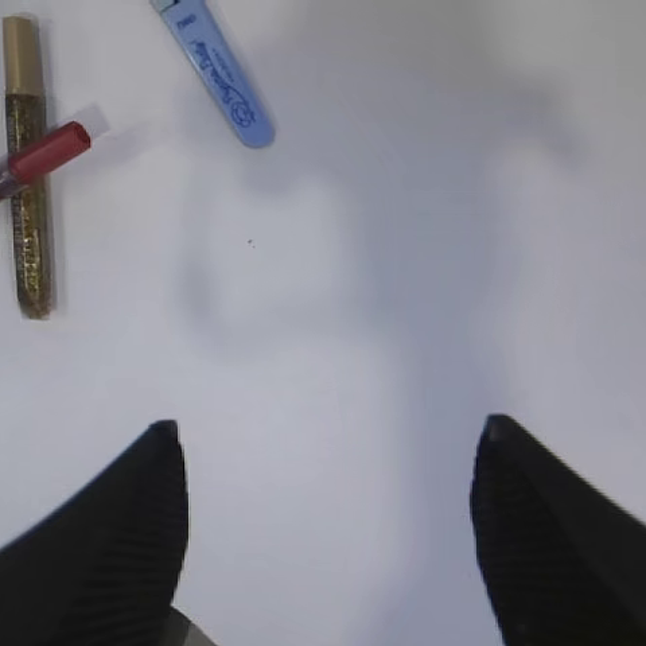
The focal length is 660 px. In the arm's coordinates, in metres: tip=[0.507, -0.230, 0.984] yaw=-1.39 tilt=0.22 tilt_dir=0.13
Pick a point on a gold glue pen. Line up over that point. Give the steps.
Gold glue pen: pixel (30, 229)
Spot straight below the gripper: (314, 268)
Gap right in the image ≈ -0.124 m
Gap up in the image ≈ 0.020 m
Image right, in the arm's axes = (cos(yaw), sin(yaw)) = (cos(-1.39), sin(-1.39)) = (0.180, -0.984)
Image up, in the arm's axes = (-sin(yaw), cos(yaw)) = (0.984, 0.180)
Move = gap right * image right + gap up * image up = -0.124 * (0.180, -0.984) + 0.020 * (0.984, 0.180) = (-0.003, 0.126) m
Goal = tip + move = (0.507, -0.230) + (-0.003, 0.126) = (0.504, -0.104) m
Distance to move = sqrt((-0.003)^2 + 0.126^2) = 0.126 m
Lined up already (within 0.02 m)? 0.126 >= 0.02, so no
